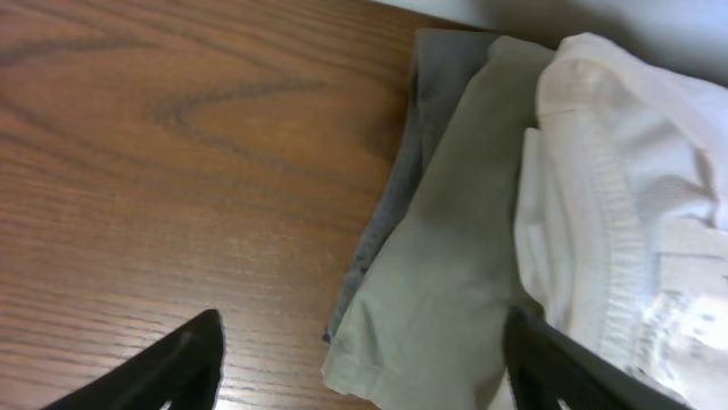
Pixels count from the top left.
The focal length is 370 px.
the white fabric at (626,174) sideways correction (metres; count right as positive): +0.107
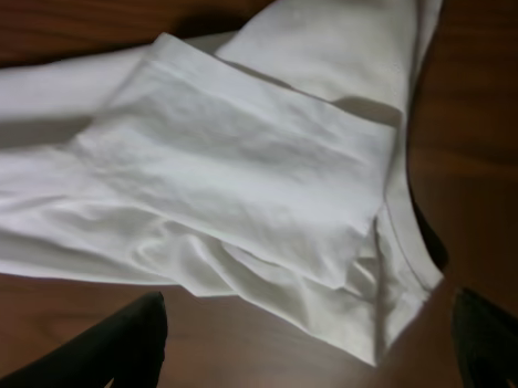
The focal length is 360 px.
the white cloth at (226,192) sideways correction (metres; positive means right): -0.055
